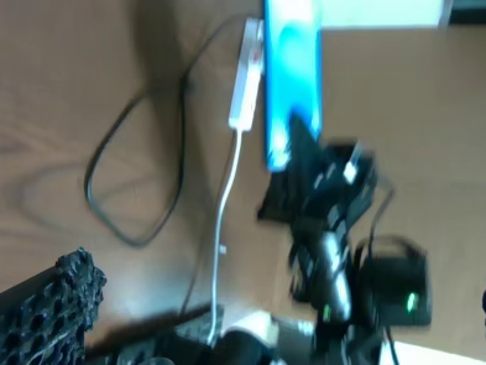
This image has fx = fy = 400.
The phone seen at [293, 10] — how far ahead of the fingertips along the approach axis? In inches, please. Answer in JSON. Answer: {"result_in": 12.1}
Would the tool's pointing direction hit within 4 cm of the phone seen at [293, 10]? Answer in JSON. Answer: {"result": true}
